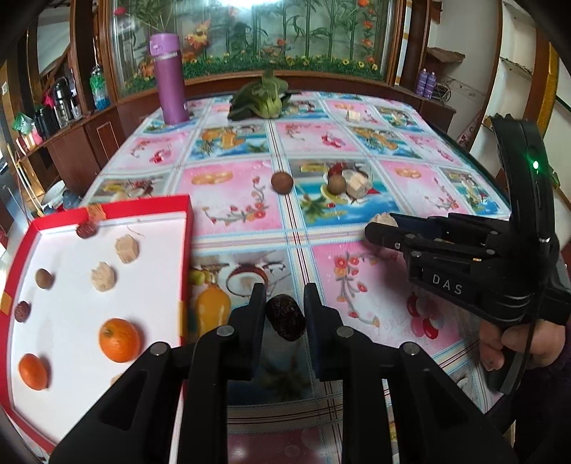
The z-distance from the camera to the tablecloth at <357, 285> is 17.2 cm.
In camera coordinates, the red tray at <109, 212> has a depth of 18.4 cm.
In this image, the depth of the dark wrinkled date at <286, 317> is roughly 11.8 cm.
